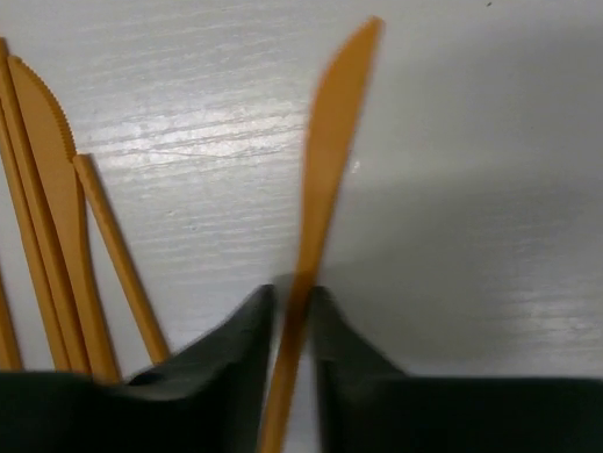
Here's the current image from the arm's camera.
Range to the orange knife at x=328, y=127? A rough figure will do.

14 cm.

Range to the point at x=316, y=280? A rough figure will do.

15 cm.

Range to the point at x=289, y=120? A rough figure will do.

14 cm.

